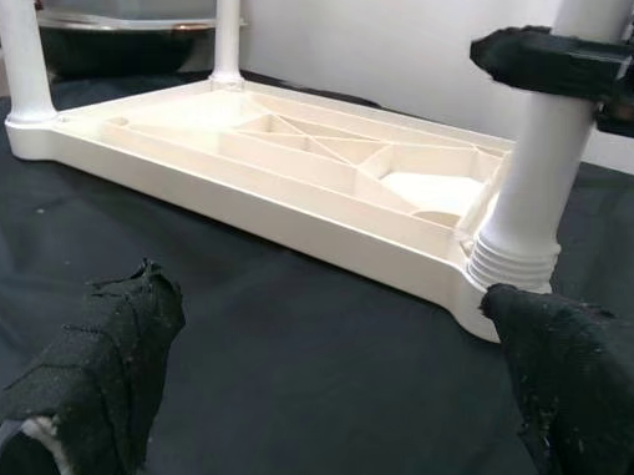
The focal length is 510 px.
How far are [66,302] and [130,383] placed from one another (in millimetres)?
245

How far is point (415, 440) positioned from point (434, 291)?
107 mm

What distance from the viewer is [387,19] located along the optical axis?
746 mm

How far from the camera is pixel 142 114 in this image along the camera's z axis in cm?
53.5

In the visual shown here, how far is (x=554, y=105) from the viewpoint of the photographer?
0.23 m

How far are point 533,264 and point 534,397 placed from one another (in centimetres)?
19.7

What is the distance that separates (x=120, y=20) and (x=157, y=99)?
23.6 cm

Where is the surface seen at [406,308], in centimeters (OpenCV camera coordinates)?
(5.5, 4.4, 31.2)

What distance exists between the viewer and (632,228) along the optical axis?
454 mm

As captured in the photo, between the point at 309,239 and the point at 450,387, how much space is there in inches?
5.36

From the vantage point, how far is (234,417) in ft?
0.76

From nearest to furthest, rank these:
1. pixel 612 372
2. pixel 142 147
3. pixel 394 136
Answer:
1. pixel 612 372
2. pixel 142 147
3. pixel 394 136

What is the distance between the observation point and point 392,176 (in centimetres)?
49.0

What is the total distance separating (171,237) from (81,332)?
0.30m

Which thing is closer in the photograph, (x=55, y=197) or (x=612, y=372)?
(x=612, y=372)

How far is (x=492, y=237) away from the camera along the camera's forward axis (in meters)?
0.28

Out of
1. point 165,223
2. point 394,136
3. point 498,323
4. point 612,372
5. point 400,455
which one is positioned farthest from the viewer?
point 394,136

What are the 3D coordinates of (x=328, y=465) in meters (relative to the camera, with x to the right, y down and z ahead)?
(0.004, 0.096, 0.212)

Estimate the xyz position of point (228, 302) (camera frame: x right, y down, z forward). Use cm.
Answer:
(-5.4, 3.9, 30.5)

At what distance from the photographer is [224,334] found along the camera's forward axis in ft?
0.91

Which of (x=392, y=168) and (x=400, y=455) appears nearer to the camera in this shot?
(x=400, y=455)

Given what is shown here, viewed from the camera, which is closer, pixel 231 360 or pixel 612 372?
pixel 612 372

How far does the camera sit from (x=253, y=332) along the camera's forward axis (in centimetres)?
28.3
